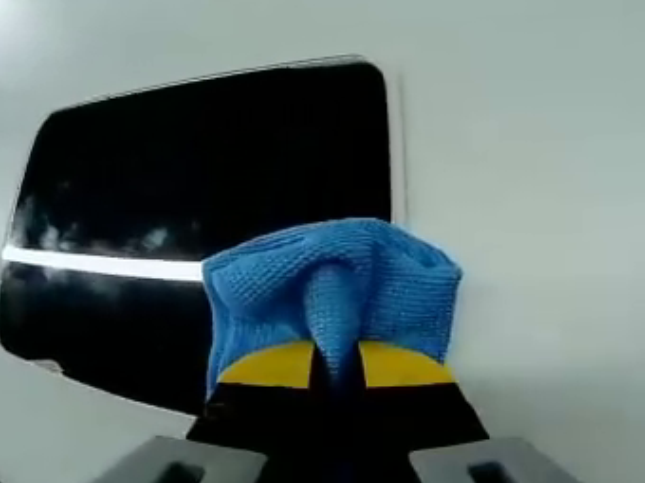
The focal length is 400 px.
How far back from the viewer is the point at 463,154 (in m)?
0.152

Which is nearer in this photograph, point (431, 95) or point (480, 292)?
point (480, 292)

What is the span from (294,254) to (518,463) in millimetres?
80

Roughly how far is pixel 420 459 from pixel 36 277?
0.212 meters

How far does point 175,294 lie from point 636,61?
24.8 centimetres

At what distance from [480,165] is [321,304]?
0.288 feet

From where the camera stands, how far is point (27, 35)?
0.276 meters

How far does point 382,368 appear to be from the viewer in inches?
3.89

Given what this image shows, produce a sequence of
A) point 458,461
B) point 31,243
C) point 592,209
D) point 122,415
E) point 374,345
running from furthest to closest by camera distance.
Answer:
point 31,243, point 122,415, point 592,209, point 374,345, point 458,461

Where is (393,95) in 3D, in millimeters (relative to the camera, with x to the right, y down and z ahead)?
(31, -62, 160)

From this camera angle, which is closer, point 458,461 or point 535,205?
point 458,461

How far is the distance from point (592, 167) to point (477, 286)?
72 mm

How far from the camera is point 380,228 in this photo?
0.119 metres

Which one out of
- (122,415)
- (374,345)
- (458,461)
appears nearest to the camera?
(458,461)

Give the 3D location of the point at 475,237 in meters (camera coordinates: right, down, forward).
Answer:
(0.057, 0.000, 0.143)

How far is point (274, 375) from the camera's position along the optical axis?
0.311 ft

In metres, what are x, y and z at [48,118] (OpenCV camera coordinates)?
(-0.189, -0.076, 0.216)

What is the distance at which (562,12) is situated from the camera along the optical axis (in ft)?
0.512

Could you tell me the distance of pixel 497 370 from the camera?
13.0cm

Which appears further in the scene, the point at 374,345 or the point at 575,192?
the point at 575,192

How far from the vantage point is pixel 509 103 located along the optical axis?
0.499ft

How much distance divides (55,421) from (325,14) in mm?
267

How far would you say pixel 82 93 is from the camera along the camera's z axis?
219mm
